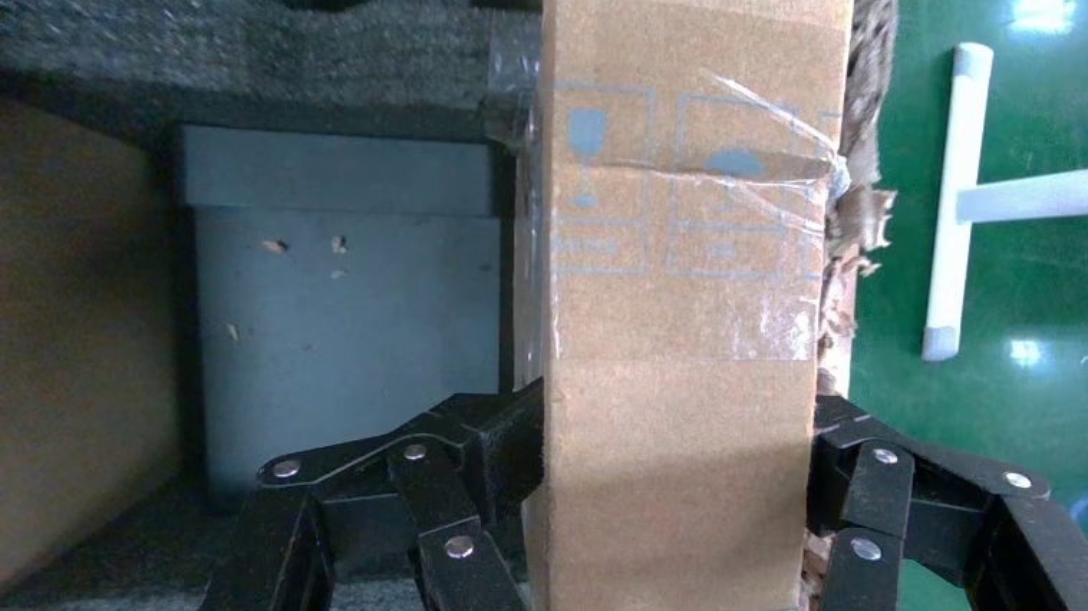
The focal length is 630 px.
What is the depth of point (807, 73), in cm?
11.4
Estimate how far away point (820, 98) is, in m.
0.115
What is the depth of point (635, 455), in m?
0.120
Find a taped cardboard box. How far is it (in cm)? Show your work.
Location: (695, 81)
Endpoints: (549, 313), (814, 321)
Size in pixels = √((814 - 549)² + (321 - 313)²) = 265 px
Real size ≈ 5.1 cm
Distance from the camera = focal length × real size / size in pixels = 630 × 5.1 / 265 = 12.1 cm
